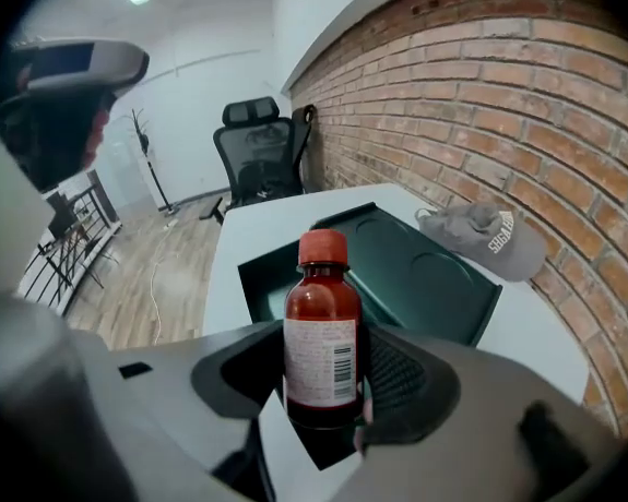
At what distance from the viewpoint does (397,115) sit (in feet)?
1.42

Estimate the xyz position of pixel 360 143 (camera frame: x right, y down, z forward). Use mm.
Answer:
(227, -532, 703)

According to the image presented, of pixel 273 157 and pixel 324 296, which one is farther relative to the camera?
pixel 273 157

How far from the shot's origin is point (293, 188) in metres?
1.11

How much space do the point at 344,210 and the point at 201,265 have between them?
1657 mm

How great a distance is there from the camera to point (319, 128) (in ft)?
3.81

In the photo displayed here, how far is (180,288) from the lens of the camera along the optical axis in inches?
51.61

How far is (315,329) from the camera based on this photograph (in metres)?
0.08

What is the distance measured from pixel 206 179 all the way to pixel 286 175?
93.09 inches

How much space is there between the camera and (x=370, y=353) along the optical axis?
0.08 m

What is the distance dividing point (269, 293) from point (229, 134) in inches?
43.99

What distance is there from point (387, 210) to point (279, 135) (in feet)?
3.00

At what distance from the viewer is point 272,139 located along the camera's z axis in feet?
3.05

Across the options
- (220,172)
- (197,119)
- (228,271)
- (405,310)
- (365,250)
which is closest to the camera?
(405,310)

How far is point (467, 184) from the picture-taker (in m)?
0.30

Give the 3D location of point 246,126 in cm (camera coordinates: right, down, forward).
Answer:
(-44.4, -78.9, 85.9)

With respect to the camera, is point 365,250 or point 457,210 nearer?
point 365,250

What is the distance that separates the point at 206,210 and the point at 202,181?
7.986ft

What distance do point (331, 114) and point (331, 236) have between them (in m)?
1.20

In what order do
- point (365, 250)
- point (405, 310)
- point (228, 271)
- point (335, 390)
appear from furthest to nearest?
point (228, 271) → point (365, 250) → point (405, 310) → point (335, 390)

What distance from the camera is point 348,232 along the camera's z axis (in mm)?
240

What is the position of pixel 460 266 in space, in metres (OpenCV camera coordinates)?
(0.190, 0.023, 0.170)
